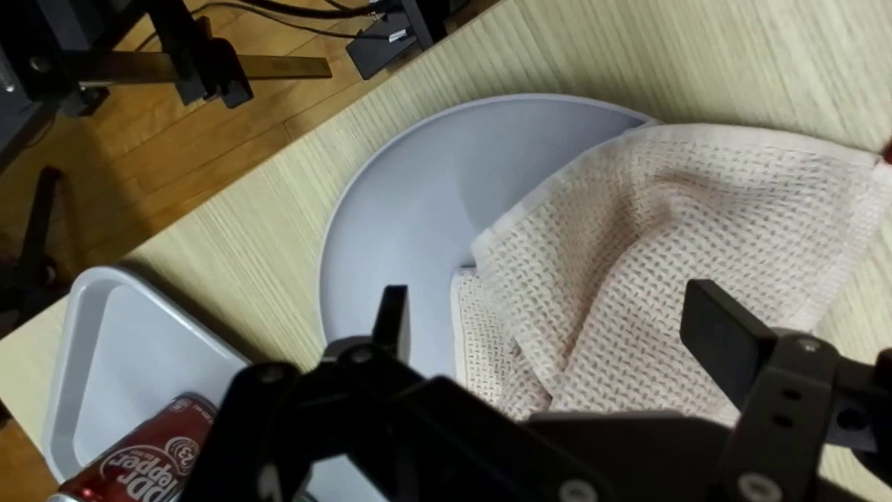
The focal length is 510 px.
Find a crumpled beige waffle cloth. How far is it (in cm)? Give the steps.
Location: (669, 265)
Opposite edges: (472, 267), (847, 279)
Apparent span = √((847 - 472)² + (279 - 267)²) = 375 px
Real span ≈ 16.0 cm
Distance from the camera = focal length × real span / apparent span = 510 × 16.0 / 375 = 21.8 cm
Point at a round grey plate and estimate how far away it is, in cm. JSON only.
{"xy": [397, 230], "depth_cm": 29.4}
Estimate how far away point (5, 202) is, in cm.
149.7
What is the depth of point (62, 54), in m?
0.248
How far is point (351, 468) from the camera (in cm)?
37.2
